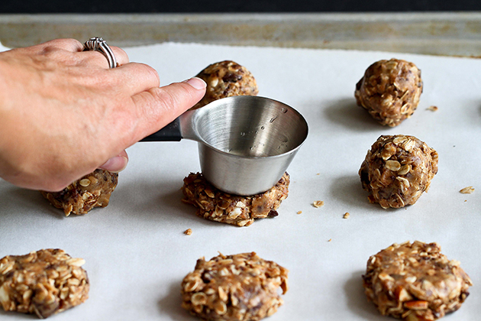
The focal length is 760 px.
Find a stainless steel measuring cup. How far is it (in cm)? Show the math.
Position in the image: (240, 141)
Edge pixels: (144, 138), (300, 144)
Apparent size = sqrt((300 - 144)^2 + (144 - 138)^2) = 156 px
Physical size ≈ 8.5 cm
Distance = focal length * physical size / apparent size = 760 * 8.5 / 156 = 41.4 cm
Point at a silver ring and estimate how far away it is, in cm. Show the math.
Position in the image: (101, 48)
Edge pixels: (88, 40), (116, 62)
Apparent size = sqrt((116 - 88)^2 + (62 - 40)^2) = 36 px
Physical size ≈ 1.9 cm
Distance = focal length * physical size / apparent size = 760 * 1.9 / 36 = 40.1 cm
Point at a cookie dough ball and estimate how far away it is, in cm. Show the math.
Position in the image: (233, 202)
Edge pixels: (182, 199), (279, 204)
Apparent size = sqrt((279 - 182)^2 + (204 - 199)^2) = 97 px
Physical size ≈ 5.3 cm
Distance = focal length * physical size / apparent size = 760 * 5.3 / 97 = 41.5 cm
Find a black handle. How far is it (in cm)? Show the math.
Position in the image: (166, 133)
Edge pixels: (140, 141), (179, 128)
Apparent size = sqrt((179 - 140)^2 + (141 - 128)^2) = 41 px
Physical size ≈ 2.1 cm
Distance = focal length * physical size / apparent size = 760 * 2.1 / 41 = 38.9 cm
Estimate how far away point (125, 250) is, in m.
0.40
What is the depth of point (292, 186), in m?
0.44
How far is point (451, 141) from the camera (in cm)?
48.1
